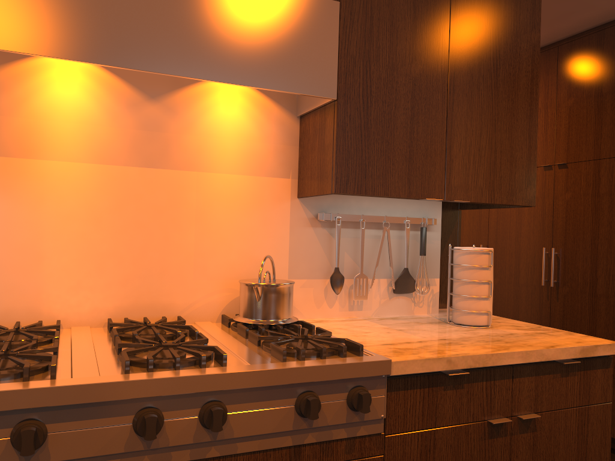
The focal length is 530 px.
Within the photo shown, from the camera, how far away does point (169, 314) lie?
71.4 inches

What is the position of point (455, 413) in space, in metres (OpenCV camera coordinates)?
(0.42, 0.52, 1.50)

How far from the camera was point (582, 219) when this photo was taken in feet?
11.0

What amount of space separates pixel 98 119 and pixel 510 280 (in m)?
3.12

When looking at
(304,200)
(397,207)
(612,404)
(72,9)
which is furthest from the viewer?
(612,404)

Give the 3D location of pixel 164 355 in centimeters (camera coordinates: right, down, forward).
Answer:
(-36, 31, 134)

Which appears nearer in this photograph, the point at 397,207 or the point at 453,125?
the point at 453,125

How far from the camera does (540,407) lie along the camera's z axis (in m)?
1.64

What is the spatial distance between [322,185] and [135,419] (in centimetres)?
97

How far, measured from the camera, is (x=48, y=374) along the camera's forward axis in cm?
117

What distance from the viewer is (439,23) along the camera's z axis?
189 centimetres

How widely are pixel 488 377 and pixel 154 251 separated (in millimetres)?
1130

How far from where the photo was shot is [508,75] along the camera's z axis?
6.65ft

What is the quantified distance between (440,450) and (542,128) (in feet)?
9.24

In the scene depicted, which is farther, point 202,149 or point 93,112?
point 202,149

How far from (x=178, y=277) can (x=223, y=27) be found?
2.70 feet

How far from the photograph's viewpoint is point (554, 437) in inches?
65.4

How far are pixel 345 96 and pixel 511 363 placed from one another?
0.97 meters

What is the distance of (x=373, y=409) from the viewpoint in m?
1.38

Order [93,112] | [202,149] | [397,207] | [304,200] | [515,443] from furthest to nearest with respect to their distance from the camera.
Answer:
[397,207] → [304,200] → [202,149] → [93,112] → [515,443]

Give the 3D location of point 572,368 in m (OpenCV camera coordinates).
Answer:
(0.84, 0.44, 1.69)

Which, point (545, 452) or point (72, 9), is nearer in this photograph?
point (72, 9)

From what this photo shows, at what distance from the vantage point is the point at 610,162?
10.4ft
